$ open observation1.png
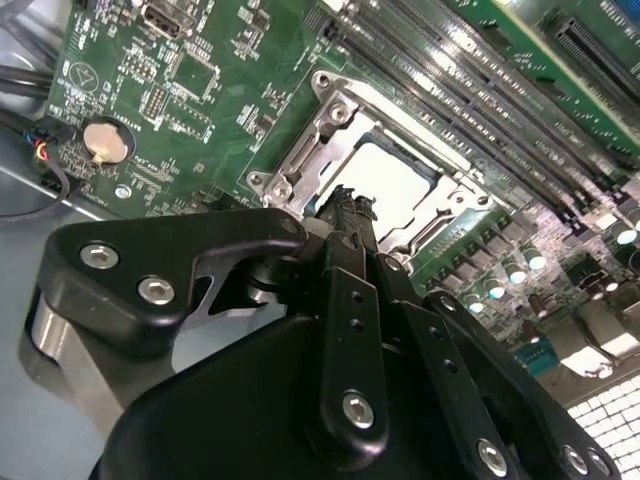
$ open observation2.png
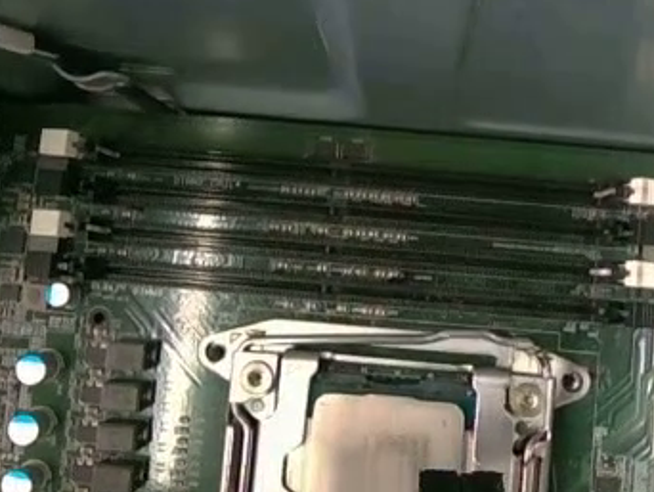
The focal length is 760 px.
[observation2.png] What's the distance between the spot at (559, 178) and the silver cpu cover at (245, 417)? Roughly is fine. about 4 inches
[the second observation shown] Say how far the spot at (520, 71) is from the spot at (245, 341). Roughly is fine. about 4 inches
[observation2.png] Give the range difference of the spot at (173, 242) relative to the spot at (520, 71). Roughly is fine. about 2 inches
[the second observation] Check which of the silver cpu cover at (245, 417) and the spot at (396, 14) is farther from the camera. the silver cpu cover at (245, 417)
